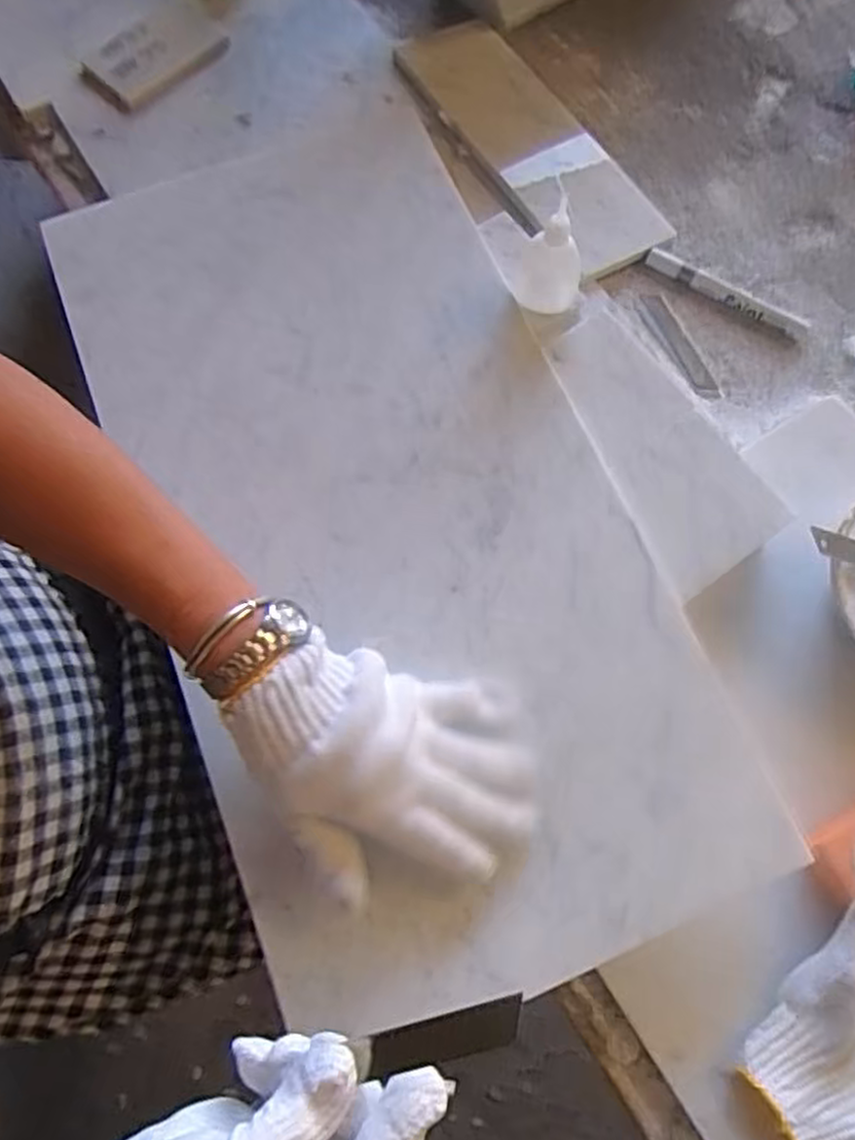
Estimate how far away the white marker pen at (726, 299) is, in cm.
58.3
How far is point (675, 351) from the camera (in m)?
0.58
